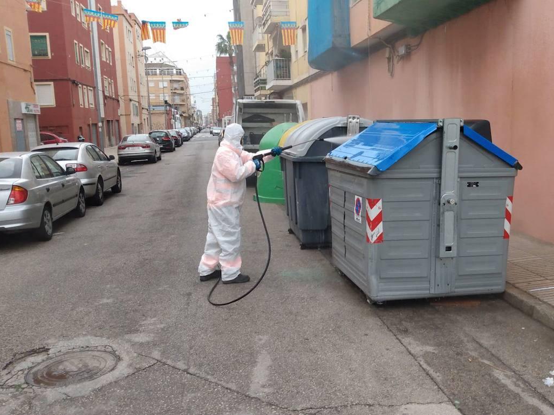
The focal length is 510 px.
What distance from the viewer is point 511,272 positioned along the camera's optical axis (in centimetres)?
561

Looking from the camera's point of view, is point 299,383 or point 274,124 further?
point 274,124

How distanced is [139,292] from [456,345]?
11.1ft

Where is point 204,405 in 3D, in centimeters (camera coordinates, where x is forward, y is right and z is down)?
(331, -46, 127)

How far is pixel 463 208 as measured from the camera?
4.79m

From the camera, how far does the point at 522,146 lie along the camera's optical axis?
23.8 feet

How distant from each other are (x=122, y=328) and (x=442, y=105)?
25.3 ft

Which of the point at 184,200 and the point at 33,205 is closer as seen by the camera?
the point at 33,205

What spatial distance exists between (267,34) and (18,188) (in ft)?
101

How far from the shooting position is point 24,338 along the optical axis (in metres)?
4.53

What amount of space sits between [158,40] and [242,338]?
15064 mm

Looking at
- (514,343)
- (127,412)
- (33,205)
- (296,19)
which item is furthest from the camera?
(296,19)

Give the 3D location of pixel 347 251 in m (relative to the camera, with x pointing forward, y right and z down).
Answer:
(5.42, 0.75, 0.47)

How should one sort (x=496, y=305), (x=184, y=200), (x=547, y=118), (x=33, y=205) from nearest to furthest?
(x=496, y=305) < (x=547, y=118) < (x=33, y=205) < (x=184, y=200)

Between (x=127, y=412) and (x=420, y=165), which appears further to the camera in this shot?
(x=420, y=165)

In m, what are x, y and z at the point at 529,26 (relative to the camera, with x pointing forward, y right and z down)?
(7.02, 3.52, -2.53)

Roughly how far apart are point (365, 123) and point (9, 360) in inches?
226

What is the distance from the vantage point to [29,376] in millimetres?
3809

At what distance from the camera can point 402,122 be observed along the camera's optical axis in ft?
17.3

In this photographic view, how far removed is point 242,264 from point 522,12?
532 cm

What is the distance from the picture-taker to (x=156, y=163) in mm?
25107

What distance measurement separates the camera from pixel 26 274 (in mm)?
6561

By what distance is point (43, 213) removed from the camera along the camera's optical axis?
831 centimetres
